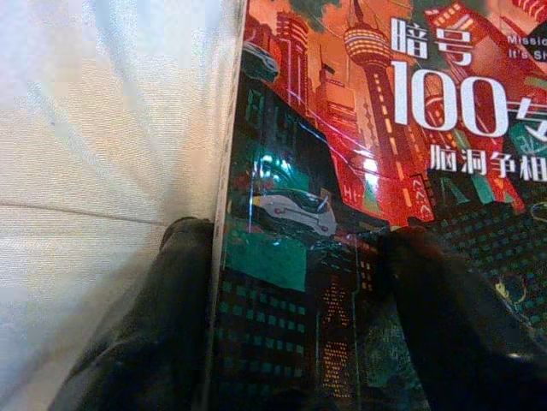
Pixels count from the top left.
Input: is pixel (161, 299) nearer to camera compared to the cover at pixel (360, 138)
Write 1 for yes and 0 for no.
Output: 1
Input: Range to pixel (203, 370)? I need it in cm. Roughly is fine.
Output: 7
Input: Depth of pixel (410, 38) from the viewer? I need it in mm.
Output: 120
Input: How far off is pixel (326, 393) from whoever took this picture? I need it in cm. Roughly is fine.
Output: 8
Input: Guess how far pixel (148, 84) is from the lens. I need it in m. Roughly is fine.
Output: 0.10
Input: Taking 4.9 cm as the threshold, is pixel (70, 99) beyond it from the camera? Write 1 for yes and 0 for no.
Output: 1
